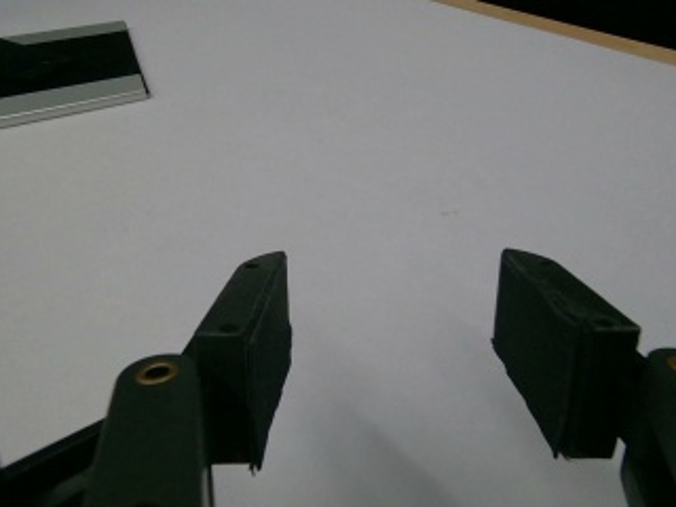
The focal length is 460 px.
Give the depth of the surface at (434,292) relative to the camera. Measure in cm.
17.9 cm

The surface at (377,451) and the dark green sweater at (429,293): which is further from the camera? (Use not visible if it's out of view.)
not visible

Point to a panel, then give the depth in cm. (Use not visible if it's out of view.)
(11,81), 32.6 cm

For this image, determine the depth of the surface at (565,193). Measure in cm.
22.2 cm

